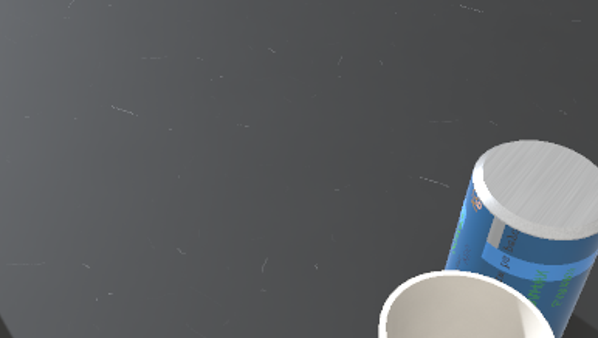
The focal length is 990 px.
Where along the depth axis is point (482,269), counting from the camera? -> ~532 mm
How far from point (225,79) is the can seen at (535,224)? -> ~313 mm
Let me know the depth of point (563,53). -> ~808 mm
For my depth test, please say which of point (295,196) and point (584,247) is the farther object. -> Point (295,196)
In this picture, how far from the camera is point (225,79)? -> ~744 mm
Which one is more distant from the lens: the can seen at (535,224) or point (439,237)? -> Point (439,237)
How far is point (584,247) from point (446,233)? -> ~145 mm
